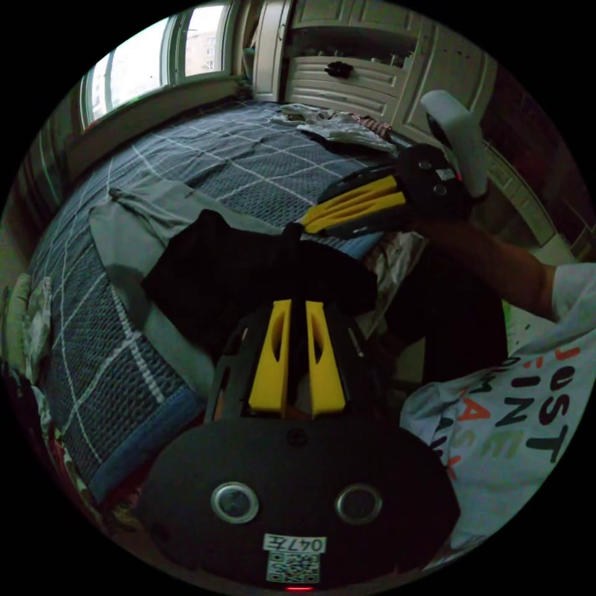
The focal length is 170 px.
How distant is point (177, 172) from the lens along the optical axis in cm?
39.1

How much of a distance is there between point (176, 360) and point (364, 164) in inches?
32.24

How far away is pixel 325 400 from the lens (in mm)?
63

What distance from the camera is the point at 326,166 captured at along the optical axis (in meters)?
0.475

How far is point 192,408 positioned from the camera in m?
0.159

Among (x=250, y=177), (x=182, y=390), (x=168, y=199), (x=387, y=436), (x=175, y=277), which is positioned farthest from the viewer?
(x=250, y=177)

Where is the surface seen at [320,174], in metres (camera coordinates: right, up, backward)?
(0.056, 0.384, -0.440)

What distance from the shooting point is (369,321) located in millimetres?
273

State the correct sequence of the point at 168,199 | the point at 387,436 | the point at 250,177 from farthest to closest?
1. the point at 250,177
2. the point at 168,199
3. the point at 387,436

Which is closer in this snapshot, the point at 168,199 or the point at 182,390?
the point at 182,390

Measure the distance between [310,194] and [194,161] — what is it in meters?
0.478

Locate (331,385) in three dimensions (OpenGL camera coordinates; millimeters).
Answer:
(13, -35, -68)

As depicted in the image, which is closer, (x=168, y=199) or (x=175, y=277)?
(x=175, y=277)

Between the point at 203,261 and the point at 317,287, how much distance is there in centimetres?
17.2

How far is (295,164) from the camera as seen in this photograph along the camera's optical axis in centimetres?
45.9

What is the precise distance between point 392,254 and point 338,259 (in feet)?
0.550

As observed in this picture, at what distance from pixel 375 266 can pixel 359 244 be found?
5.2 centimetres

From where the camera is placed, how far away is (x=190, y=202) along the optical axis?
308 mm

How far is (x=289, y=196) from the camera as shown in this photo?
0.357 m

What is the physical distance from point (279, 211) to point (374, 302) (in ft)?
0.835

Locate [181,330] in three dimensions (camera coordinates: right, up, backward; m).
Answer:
(-0.156, -0.037, -0.194)

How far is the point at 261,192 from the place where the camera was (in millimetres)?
354

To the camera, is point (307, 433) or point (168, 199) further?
point (168, 199)
